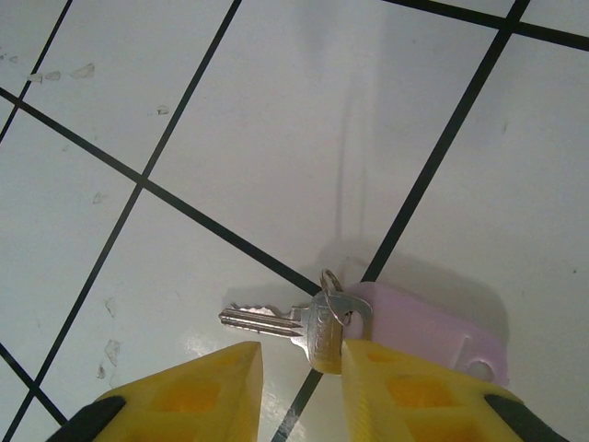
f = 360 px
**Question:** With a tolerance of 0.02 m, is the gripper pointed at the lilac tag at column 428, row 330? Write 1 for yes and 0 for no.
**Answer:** 0

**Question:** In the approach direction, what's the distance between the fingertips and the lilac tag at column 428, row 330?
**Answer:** 0.4 in

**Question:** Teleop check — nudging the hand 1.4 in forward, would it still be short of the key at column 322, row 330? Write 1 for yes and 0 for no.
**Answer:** 0

